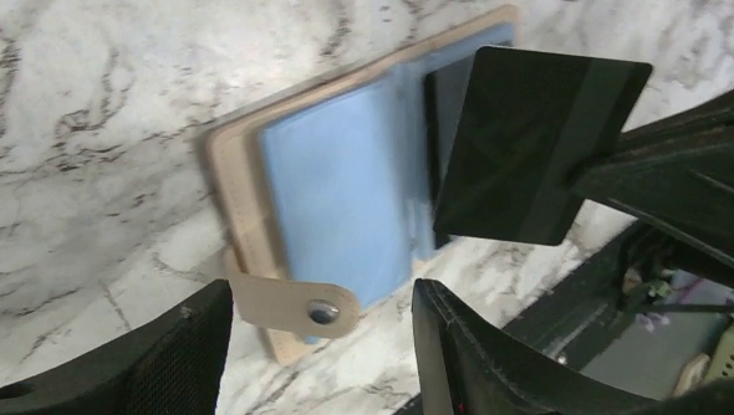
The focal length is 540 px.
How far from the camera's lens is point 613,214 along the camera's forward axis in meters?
0.402

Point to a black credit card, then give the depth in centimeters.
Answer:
[538,143], 18.3 centimeters

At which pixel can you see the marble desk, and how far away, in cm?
[3, 106], 12.9 cm

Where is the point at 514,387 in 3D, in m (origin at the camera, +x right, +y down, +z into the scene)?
(0.021, 0.025, 0.075)

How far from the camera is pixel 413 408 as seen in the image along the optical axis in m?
0.306

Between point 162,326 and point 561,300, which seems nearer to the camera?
point 162,326

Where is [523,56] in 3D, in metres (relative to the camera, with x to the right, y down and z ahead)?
(0.046, -0.045, 0.164)

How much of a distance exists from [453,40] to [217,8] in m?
0.106

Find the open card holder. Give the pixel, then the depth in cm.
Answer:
(339,205), 20.3 cm

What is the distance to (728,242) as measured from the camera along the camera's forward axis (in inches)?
7.60

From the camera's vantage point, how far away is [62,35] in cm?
13.3

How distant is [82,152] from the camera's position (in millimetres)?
144

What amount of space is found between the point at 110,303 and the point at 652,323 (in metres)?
0.529

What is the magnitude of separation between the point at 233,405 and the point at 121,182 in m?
0.106

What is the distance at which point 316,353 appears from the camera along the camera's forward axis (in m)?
0.236

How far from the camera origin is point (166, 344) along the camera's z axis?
0.306 ft

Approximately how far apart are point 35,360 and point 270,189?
8.8cm

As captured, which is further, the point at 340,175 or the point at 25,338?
the point at 340,175

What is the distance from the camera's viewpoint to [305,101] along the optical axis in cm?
18.7
